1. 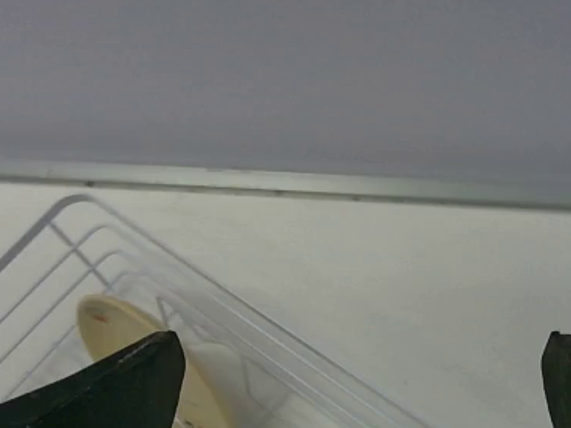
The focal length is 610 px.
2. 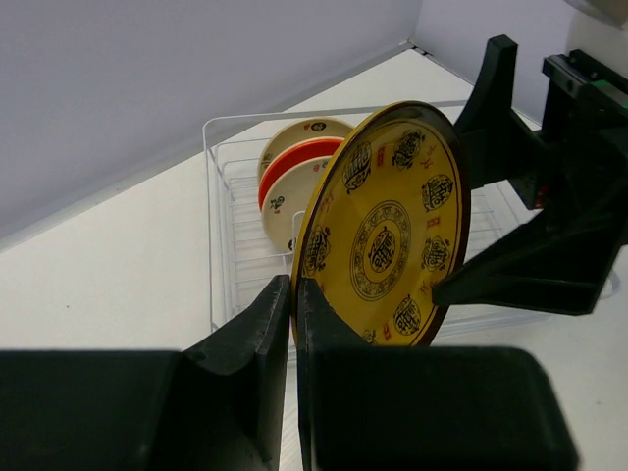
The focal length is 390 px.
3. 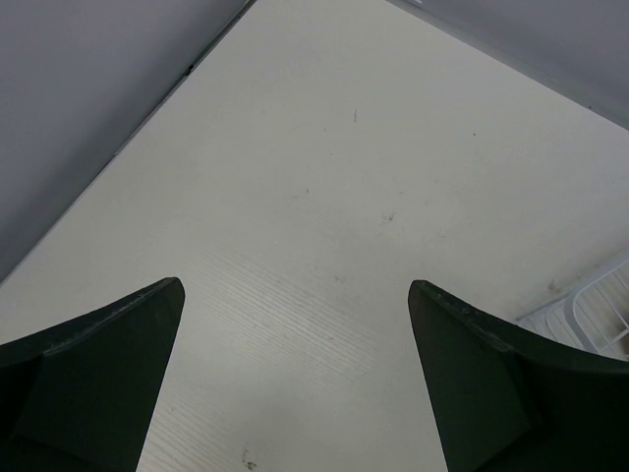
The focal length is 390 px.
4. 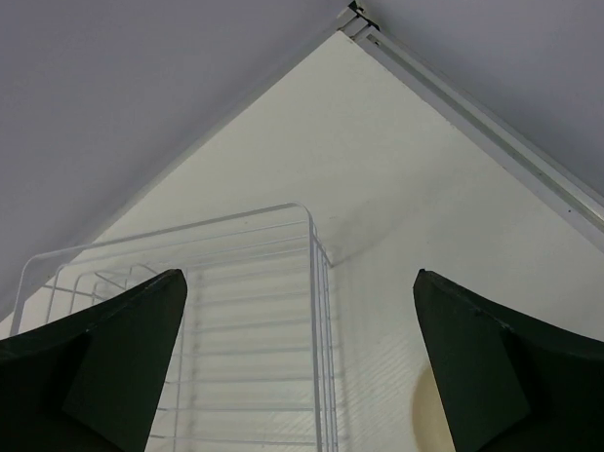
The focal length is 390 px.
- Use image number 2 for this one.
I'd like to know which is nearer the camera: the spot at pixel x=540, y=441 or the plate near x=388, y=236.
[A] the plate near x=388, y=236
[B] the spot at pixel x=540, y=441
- B
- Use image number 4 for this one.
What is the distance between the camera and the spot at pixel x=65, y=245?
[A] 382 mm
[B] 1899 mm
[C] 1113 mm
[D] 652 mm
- D
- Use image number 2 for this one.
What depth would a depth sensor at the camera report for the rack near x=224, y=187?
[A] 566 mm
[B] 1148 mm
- A
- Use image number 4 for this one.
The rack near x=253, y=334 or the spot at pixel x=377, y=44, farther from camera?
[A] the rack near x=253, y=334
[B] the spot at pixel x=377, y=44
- B
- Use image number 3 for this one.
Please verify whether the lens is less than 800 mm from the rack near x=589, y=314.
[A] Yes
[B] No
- A
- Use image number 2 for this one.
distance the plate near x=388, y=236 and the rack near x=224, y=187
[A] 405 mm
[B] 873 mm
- A
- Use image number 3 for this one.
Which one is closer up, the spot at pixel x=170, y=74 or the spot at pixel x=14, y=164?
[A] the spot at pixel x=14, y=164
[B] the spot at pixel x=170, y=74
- A
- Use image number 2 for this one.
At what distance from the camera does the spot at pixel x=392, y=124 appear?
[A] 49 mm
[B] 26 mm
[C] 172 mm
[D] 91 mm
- C
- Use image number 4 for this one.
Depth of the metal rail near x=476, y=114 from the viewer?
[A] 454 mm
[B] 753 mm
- A
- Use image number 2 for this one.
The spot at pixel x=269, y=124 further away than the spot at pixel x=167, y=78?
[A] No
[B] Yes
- B
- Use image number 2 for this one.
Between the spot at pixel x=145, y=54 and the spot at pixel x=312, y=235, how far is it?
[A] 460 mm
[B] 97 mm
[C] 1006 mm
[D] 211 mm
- A
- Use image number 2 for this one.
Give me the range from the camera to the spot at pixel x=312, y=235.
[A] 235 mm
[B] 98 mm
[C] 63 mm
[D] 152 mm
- D
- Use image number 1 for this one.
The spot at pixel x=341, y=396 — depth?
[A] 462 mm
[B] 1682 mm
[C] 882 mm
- A
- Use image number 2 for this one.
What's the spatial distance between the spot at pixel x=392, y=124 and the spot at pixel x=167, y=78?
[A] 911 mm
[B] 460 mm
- B
